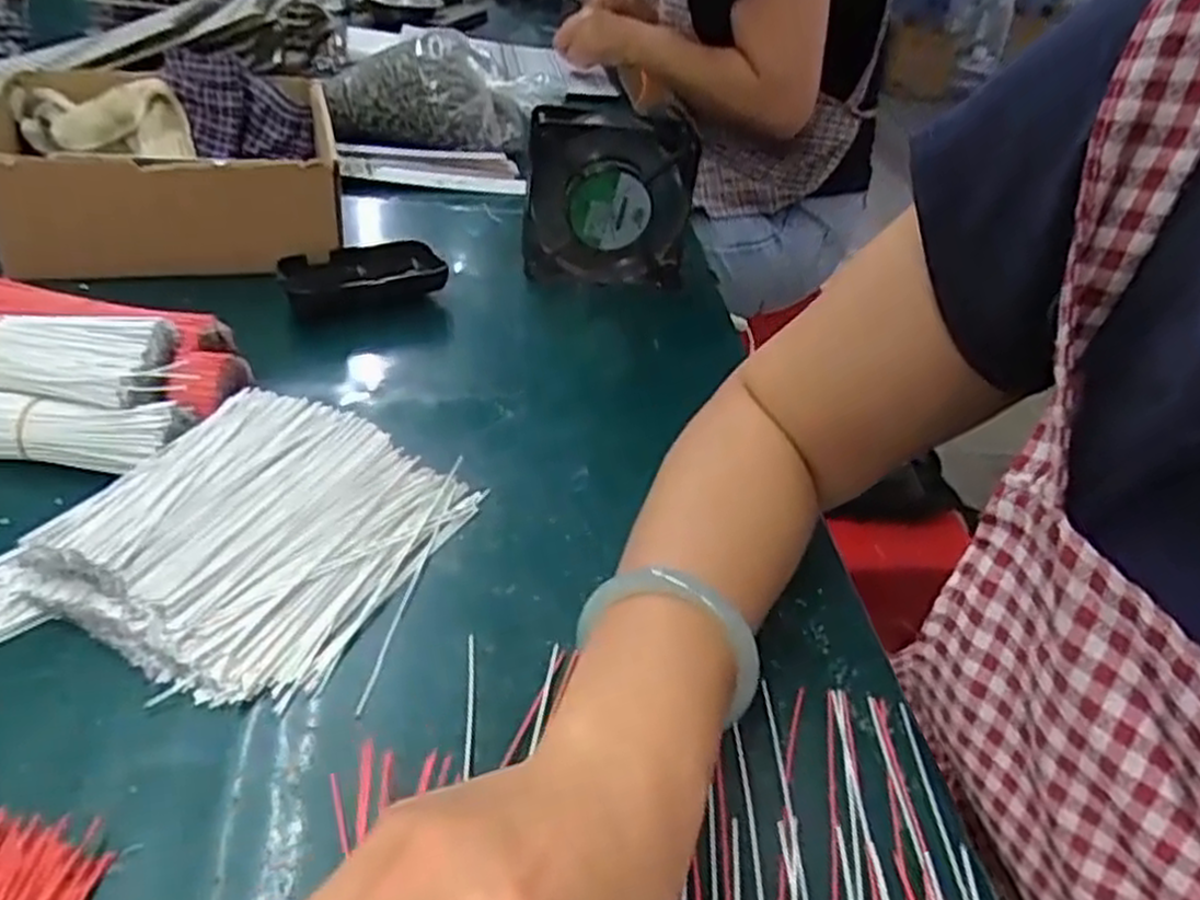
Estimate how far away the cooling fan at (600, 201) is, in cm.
62.8
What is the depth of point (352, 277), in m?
0.577
